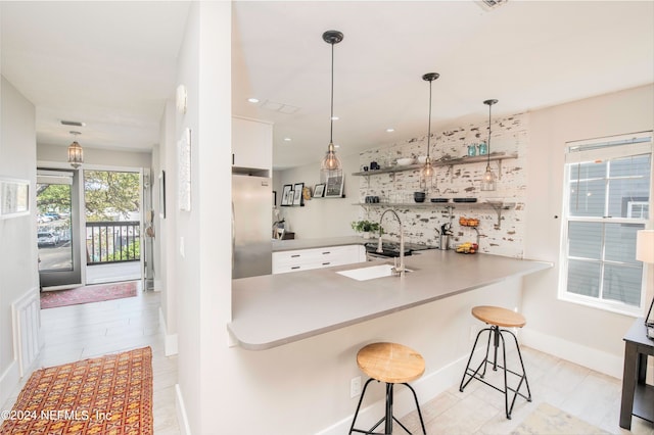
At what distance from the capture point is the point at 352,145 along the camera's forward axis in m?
5.15

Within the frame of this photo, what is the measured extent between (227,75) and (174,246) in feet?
7.65

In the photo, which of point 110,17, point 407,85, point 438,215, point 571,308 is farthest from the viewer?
point 438,215

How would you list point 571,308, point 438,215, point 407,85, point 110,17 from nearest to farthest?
point 110,17
point 407,85
point 571,308
point 438,215

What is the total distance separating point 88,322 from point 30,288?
4.39 feet

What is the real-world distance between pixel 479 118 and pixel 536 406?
290 cm

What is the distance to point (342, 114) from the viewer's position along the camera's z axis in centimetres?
346

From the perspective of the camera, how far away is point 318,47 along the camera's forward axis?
200 cm

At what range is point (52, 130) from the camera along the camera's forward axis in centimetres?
422

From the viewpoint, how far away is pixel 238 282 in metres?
2.24

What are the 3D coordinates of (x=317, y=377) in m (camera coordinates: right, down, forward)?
(-0.06, 0.96, 1.83)

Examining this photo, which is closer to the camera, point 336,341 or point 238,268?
point 336,341

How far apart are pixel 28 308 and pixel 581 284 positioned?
5400 millimetres

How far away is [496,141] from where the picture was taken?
11.9 ft

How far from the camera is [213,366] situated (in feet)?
4.89

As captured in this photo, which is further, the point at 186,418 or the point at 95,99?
the point at 95,99

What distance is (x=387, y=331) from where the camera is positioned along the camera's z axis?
215 centimetres

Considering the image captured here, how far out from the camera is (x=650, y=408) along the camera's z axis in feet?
7.26

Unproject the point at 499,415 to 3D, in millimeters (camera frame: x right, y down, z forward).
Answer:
(1297, 1490, 2305)

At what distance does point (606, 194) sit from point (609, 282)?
0.85 meters

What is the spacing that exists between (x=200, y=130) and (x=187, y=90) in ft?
1.82

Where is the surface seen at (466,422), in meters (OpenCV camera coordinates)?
(1.02, 1.49, 2.23)

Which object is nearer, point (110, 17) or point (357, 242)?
point (110, 17)
